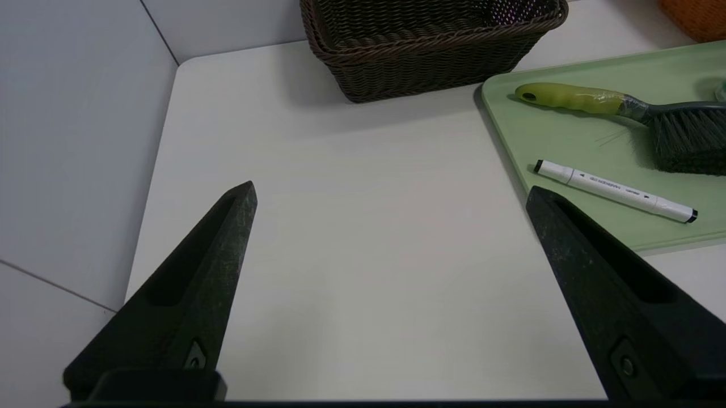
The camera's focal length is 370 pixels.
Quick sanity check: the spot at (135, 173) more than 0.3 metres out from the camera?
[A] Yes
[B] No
A
